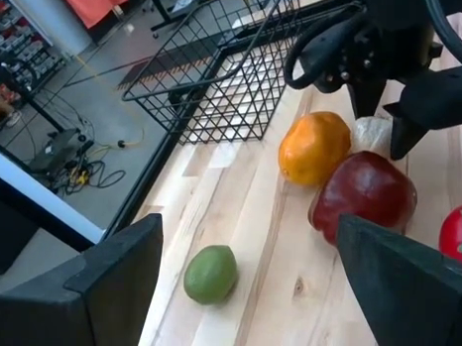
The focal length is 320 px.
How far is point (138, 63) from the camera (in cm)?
389.0
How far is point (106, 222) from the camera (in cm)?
207.6
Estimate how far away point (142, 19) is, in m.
5.201
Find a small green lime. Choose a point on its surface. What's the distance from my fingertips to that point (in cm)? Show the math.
Where the fingertips would meet: at (251, 226), depth: about 11.0 cm
Small green lime: at (211, 271), depth: about 30.4 cm
Ahead = object depth - fingertip depth = 30.4 - 11.0 = 19.4 cm
Right of the fingertips: about -2.0 cm
Down from the fingertips: about 7.6 cm
Straight-line distance = sqrt(ahead^2 + right^2 + down^2) = sqrt(19.4^2 + (-2.0)^2 + 7.6^2) = 20.9 cm
